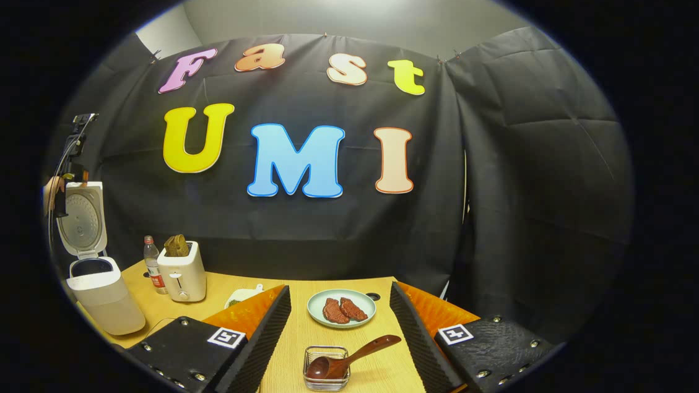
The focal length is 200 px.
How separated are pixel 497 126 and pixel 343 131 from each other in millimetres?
680

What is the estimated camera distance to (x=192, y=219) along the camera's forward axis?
60.0 cm

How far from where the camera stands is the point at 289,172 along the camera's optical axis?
2.328 feet

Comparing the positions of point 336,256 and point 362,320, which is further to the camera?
point 336,256

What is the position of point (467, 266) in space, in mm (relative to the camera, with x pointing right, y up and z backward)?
(526, -341, -716)

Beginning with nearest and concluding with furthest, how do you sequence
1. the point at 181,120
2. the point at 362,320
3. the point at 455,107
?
the point at 362,320 → the point at 181,120 → the point at 455,107

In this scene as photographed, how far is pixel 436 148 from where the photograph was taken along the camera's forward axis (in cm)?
82.3

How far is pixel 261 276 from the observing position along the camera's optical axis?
2.207ft

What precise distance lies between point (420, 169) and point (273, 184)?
1.983 ft

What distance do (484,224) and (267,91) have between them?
3.571 ft

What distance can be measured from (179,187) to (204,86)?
529 mm

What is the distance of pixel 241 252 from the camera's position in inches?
25.85

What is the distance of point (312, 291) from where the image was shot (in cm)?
60.7

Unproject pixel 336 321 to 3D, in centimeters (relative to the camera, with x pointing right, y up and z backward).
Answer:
(-2.9, -37.2, -42.6)

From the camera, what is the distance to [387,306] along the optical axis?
518 mm

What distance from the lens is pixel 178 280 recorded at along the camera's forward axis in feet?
1.148

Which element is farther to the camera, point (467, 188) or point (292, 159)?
point (467, 188)

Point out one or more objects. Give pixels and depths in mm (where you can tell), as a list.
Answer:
- wooden table [387,392]
- wooden spoon [376,345]
- white toaster [182,277]: 360 mm
- small white dish [241,296]
- small bottle [153,268]
- white rice cooker [104,296]
